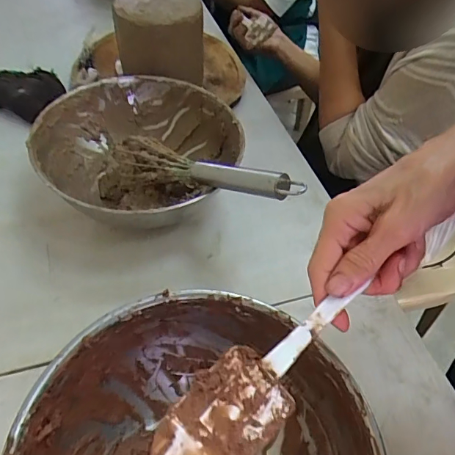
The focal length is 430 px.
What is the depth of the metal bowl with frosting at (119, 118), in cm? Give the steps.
Edges: (27, 150), (245, 150)
Real span: about 28.8 cm
Span in the image = 245 - 27 = 218 px
Distance from the camera = focal length * real span / span in the image = 430 * 28.8 / 218 = 56.8 cm
